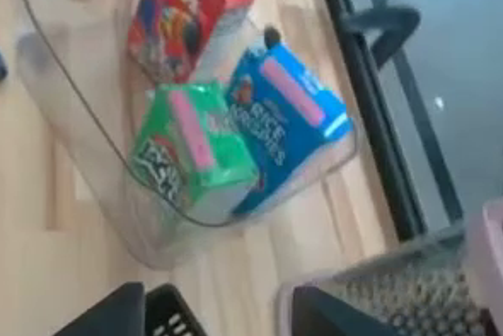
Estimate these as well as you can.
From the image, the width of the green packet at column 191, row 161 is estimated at 7.8 cm.
